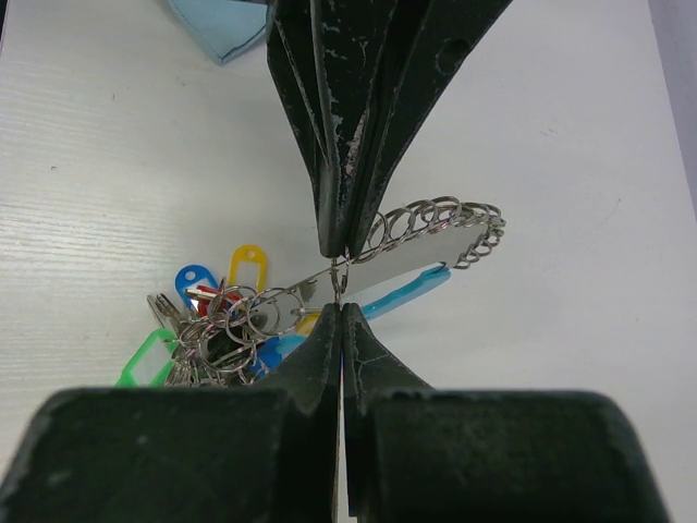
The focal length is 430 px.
When you look at this photo, can you tell me which of the two, the surface at 599,210 or the surface at 44,106, is positioned farther away from the camera that took it? Answer in a sentence.
Answer: Between the surface at 599,210 and the surface at 44,106, the greater distance from the camera belongs to the surface at 599,210.
Estimate how far the surface at 44,106 lies from the surface at 227,253 in the physical scene. [centimeters] Answer in a sentence.
Answer: The segment joining the surface at 227,253 and the surface at 44,106 has a length of 13.4 cm.
farther from camera: the surface at 562,252 or the surface at 227,253? Answer in a sentence.
Answer: Comparing the surface at 562,252 with the surface at 227,253, the object at greater depth is the surface at 562,252.
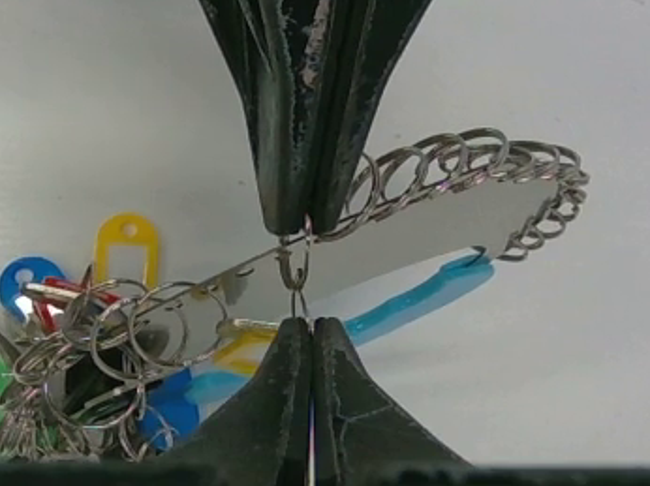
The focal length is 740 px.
When you look at this photo, can you tell me which of the two, the surface at 506,441 or the surface at 30,149, is positioned farther away from the camera that took it? Answer in a sentence.
Answer: Between the surface at 506,441 and the surface at 30,149, the greater distance from the camera belongs to the surface at 506,441.
Estimate how far the surface at 42,211 lies from the surface at 557,359 in the physical scene. [centimeters] Answer in a sentence.
Answer: The segment joining the surface at 557,359 and the surface at 42,211 has a length of 23.3 cm.
farther from camera: the surface at 72,0 or the surface at 395,443? Answer in a sentence.
Answer: Comparing the surface at 72,0 with the surface at 395,443, the object at greater depth is the surface at 72,0.
